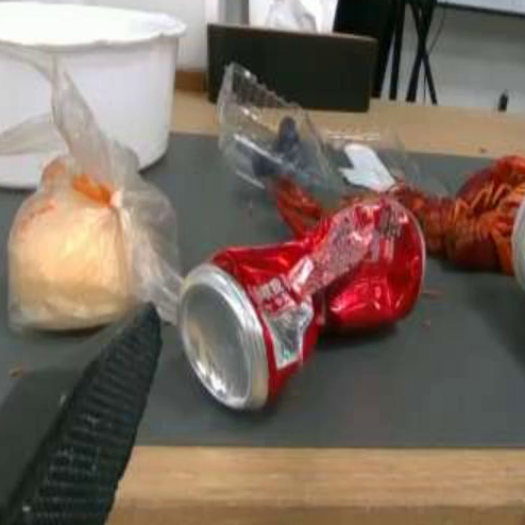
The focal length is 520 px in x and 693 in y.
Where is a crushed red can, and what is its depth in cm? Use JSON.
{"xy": [259, 305], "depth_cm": 22.4}
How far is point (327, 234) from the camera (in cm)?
26.3
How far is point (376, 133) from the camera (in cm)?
63.8
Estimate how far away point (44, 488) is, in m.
0.074
